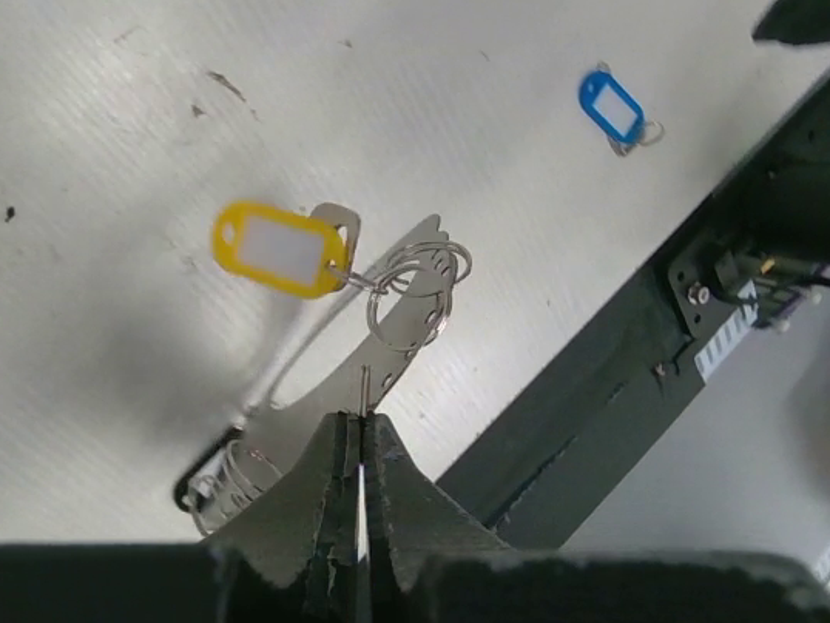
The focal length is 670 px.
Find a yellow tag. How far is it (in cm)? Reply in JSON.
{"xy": [281, 247], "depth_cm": 28.9}
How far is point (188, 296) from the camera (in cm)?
28.6
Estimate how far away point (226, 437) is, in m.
0.31
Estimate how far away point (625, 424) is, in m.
0.45
